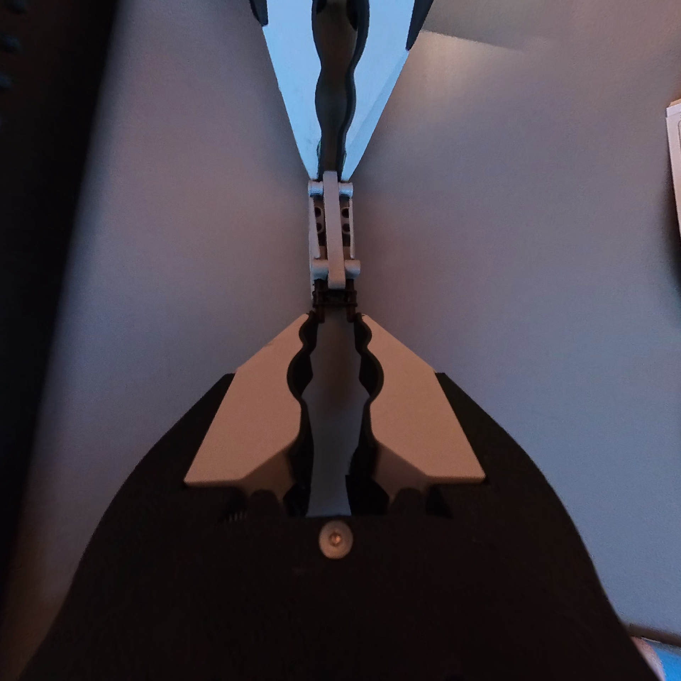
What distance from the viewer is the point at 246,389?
88mm

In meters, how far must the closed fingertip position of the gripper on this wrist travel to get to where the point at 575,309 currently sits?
0.151

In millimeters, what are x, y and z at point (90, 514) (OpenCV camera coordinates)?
(-114, 79, 130)

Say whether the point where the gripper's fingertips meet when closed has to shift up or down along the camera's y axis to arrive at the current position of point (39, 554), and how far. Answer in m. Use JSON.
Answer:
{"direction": "down", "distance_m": 0.107}

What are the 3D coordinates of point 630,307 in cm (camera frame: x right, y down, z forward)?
(18.7, -2.1, 18.4)

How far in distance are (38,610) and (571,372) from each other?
29.0cm

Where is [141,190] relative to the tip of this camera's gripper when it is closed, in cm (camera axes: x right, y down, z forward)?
(-10.6, -6.7, 0.1)

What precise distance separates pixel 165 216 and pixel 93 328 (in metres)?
0.068

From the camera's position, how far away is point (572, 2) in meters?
0.215

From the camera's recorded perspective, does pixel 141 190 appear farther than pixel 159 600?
Yes

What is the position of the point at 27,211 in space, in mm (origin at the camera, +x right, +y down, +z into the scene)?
(-141, -58, 129)

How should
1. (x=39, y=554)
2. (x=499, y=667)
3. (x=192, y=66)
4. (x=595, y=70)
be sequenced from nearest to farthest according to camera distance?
(x=499, y=667) → (x=39, y=554) → (x=192, y=66) → (x=595, y=70)

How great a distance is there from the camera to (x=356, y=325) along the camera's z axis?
0.448ft

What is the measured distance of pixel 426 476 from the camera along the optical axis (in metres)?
0.064

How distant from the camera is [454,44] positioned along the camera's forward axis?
0.642ft

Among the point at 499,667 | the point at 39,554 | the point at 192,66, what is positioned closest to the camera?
the point at 499,667

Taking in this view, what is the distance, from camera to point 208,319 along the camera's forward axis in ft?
0.490

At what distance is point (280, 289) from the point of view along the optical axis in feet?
0.514

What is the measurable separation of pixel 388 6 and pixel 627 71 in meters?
0.225

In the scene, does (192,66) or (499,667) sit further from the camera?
(192,66)

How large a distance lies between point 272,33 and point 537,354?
206mm

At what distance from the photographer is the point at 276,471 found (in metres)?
0.068

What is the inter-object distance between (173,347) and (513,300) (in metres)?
0.195

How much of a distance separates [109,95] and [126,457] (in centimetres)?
19.4

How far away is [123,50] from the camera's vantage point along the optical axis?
0.163m

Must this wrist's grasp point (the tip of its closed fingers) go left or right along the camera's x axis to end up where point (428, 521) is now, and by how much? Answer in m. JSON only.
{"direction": "right", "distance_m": 0.018}
